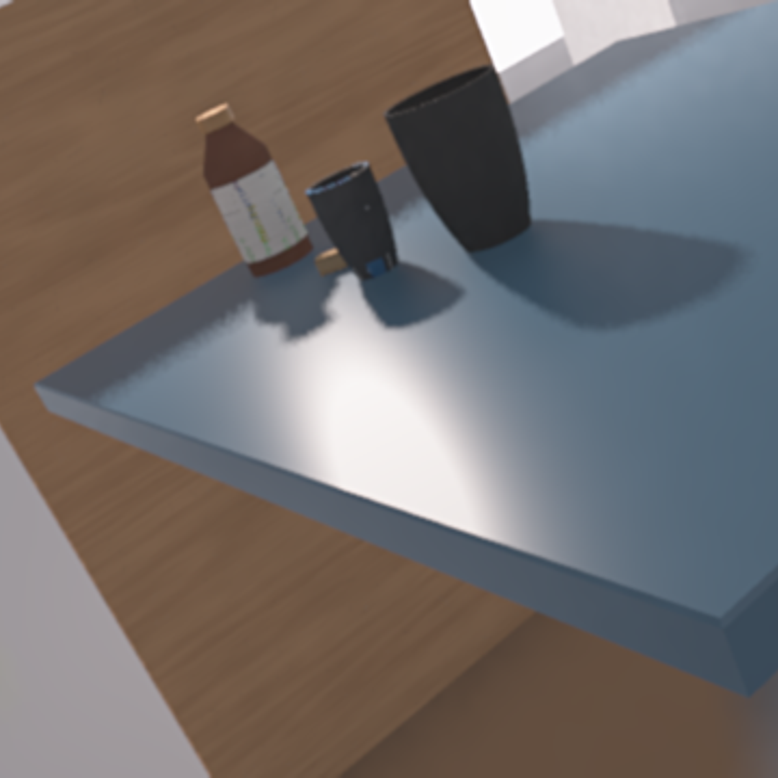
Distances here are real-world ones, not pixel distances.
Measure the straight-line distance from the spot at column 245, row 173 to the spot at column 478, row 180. 275 millimeters
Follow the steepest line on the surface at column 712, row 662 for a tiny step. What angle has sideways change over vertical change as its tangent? 0 degrees
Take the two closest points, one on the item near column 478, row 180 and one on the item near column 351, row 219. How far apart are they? 35 millimeters
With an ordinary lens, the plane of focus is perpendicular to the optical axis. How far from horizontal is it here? 70 degrees
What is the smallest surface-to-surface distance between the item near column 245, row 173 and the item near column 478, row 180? 202 millimeters
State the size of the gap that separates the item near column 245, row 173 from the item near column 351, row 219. 130 millimeters
